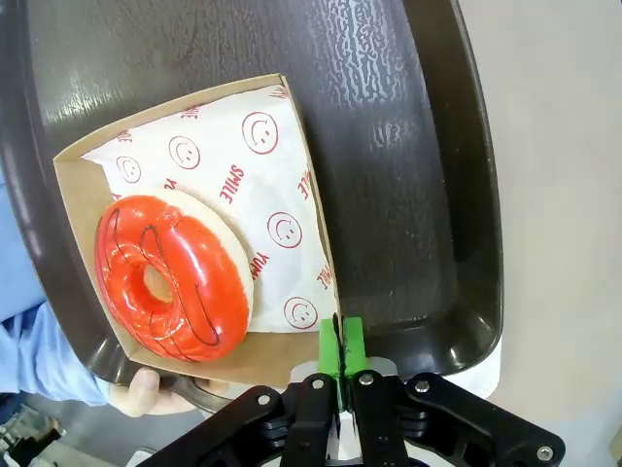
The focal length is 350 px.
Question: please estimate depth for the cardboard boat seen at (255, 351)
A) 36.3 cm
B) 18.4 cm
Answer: B) 18.4 cm

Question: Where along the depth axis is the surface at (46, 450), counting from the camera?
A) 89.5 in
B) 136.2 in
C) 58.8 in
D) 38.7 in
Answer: B) 136.2 in

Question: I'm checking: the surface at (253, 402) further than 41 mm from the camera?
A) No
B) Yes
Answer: B) Yes

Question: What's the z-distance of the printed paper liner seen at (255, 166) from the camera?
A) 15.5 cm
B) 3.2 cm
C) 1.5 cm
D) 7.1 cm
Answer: A) 15.5 cm

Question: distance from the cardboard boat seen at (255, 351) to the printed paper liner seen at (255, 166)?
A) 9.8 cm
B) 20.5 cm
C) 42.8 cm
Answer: A) 9.8 cm

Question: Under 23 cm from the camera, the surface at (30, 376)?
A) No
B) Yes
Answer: A) No

